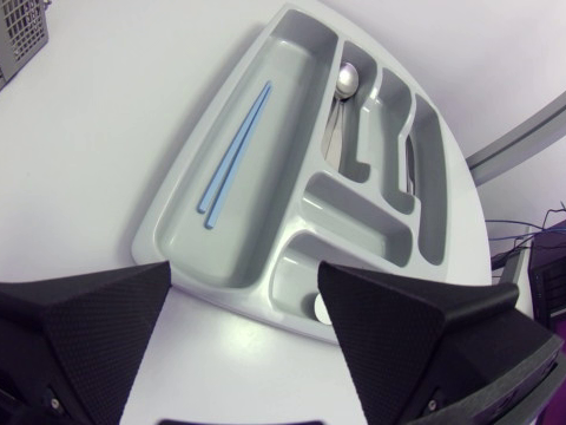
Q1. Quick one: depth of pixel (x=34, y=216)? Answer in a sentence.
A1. The estimated depth of pixel (x=34, y=216) from the camera is 138 mm.

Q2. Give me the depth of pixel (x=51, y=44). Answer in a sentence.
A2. Pixel (x=51, y=44) is at a depth of 174 mm.

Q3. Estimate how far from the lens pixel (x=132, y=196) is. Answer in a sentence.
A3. The distance from the camera to pixel (x=132, y=196) is 181 mm.

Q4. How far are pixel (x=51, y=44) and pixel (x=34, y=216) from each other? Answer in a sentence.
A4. The distance from pixel (x=51, y=44) to pixel (x=34, y=216) is 218 mm.

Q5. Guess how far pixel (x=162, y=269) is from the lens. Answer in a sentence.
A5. The depth of pixel (x=162, y=269) is 93 mm.

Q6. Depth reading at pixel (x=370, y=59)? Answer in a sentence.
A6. From where the picture was taken, pixel (x=370, y=59) is about 315 mm away.

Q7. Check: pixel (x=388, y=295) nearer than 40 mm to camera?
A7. nope

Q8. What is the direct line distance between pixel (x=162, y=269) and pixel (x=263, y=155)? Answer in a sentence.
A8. The real-world distance between pixel (x=162, y=269) and pixel (x=263, y=155) is approximately 172 mm.

